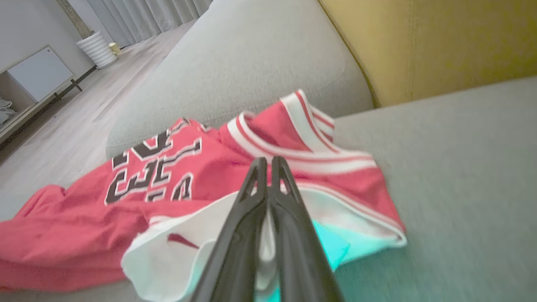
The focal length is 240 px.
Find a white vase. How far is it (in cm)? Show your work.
Location: (95, 47)
Edge pixels: (88, 57), (108, 43)
Size in the image = √((108 − 88)² + (57 − 43)²) = 24 px
Physical size ≈ 29.0 cm
Distance from the camera = focal length × physical size ÷ size in the image = 240 × 29.0 ÷ 24 = 290.0 cm
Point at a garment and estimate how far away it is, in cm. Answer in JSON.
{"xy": [76, 239], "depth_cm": 17.9}
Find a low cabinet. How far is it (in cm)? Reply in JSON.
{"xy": [3, 96], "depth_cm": 195.6}
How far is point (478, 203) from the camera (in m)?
0.148
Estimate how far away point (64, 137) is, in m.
1.619
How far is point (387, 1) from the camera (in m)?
0.304
